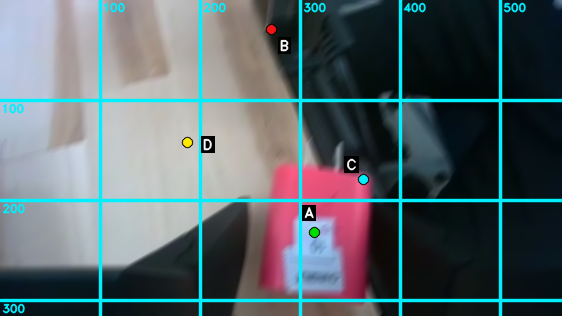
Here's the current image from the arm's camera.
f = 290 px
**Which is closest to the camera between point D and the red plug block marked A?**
The red plug block marked A

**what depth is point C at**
Approx. 9.5 cm

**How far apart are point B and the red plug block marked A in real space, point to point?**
Approx. 10.9 cm

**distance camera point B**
Approx. 14.8 cm

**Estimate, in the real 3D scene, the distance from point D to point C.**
Approx. 8.6 cm

